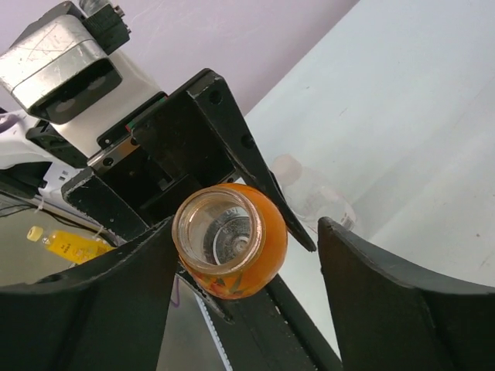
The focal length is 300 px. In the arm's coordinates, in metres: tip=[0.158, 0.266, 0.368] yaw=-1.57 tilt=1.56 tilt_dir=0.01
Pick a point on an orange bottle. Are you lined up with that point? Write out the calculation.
Orange bottle: pixel (229, 231)
Where the gripper would land, going straight down: (248, 221)
Offset right in the image ≈ -0.002 m
Offset up in the image ≈ -0.012 m
Image right, in the arm's axes = (cos(yaw), sin(yaw)) = (cos(-1.57), sin(-1.57)) = (0.001, -1.000)
Image up, in the arm's axes = (-sin(yaw), cos(yaw)) = (1.000, 0.001)
Move = offset right × image right + offset up × image up = -0.002 × (0.001, -1.000) + (-0.012) × (1.000, 0.001) = (-0.012, 0.002) m
Goal = tip + move = (0.158, 0.266) + (-0.012, 0.002) = (0.146, 0.268) m
Length of the move = √((-0.012)² + 0.002²) = 0.012 m
Lined up (within 0.02 m)? 0.012 < 0.02, so yes
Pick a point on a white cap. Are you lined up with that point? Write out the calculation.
White cap: pixel (286, 168)
Where the gripper would land, going straight down: (248, 221)
Offset right in the image ≈ -0.032 m, after correcting for the viewing angle (in raw pixels, the point is right of the landing spot)
Offset up in the image ≈ 0.144 m
Image right, in the arm's axes = (cos(yaw), sin(yaw)) = (cos(-1.57), sin(-1.57)) = (0.001, -1.000)
Image up, in the arm's axes = (-sin(yaw), cos(yaw)) = (1.000, 0.001)
Move = offset right × image right + offset up × image up = -0.032 × (0.001, -1.000) + 0.144 × (1.000, 0.001) = (0.144, 0.032) m
Goal = tip + move = (0.158, 0.266) + (0.144, 0.032) = (0.302, 0.298) m
Length of the move = √(0.144² + 0.032²) = 0.148 m
Lined up (within 0.02 m)? 0.148 ≥ 0.02, so no
